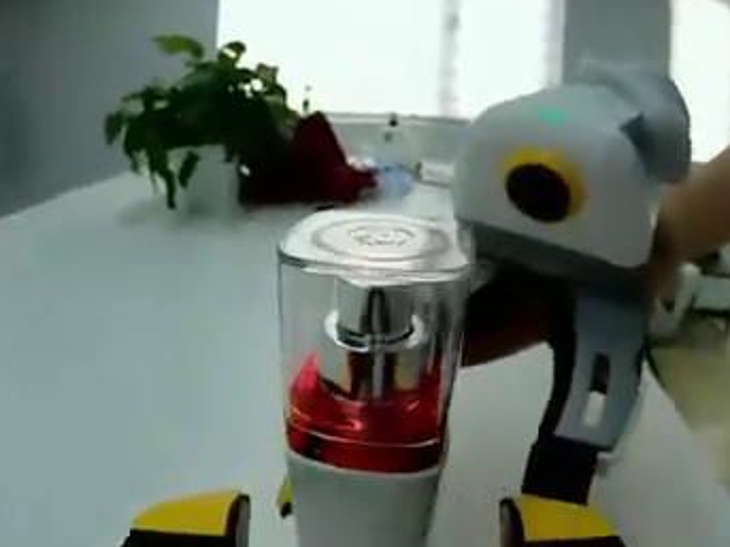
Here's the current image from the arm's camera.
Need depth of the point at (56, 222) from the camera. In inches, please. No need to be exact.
Approx. 30in

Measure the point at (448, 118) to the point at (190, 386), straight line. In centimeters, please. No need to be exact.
Approx. 218cm

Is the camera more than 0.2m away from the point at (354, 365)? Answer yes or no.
No

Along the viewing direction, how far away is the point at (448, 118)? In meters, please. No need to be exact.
Approx. 2.22m

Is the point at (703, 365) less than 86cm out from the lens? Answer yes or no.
No

